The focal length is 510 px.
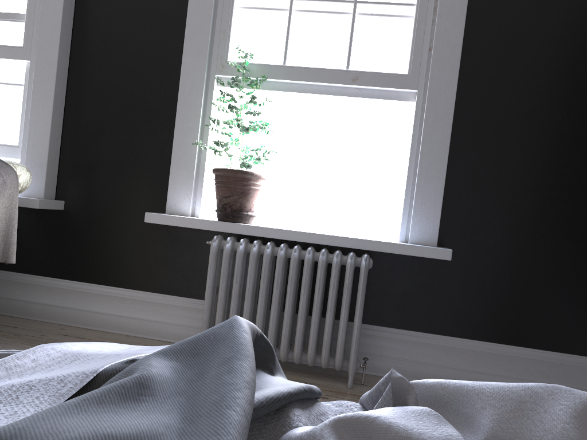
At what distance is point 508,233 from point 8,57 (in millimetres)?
3749

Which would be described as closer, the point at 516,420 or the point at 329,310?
the point at 516,420

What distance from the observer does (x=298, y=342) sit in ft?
10.3

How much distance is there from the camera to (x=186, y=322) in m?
3.64

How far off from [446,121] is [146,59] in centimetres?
216

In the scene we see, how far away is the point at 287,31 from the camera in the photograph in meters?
3.42

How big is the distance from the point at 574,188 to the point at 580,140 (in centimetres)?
31

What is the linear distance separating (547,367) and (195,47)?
3.15 metres

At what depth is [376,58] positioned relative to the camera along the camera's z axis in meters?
3.34

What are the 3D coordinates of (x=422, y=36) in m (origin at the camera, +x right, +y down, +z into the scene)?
(0.83, -1.25, 3.27)

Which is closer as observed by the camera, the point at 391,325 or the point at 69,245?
the point at 391,325

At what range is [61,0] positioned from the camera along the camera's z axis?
11.9ft

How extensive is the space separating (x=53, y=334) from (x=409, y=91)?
2.91 metres

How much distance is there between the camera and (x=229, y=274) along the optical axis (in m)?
3.32

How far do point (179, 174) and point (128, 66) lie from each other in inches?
36.5

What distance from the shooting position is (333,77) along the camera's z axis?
11.0 feet

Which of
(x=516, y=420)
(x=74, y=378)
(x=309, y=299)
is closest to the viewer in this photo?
(x=516, y=420)

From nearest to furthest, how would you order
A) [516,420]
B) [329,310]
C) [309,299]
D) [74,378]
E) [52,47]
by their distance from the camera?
[516,420] → [74,378] → [329,310] → [309,299] → [52,47]

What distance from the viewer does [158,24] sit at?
3661 millimetres

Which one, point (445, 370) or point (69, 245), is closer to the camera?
point (445, 370)

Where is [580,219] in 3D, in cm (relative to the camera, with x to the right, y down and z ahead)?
(183, -7, 324)

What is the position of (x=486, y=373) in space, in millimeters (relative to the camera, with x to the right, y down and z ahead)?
(1261, 937, 3312)

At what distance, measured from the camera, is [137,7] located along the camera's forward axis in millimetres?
3686
